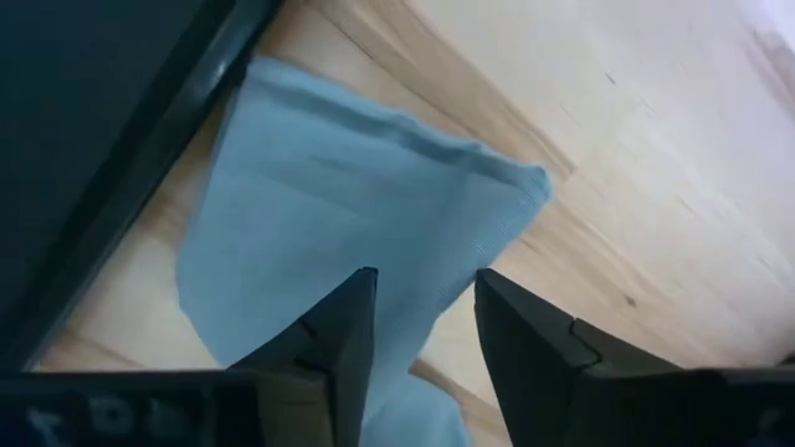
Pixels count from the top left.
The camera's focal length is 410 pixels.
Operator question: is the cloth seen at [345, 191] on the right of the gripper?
No
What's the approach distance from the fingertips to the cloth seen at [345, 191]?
0.034 m
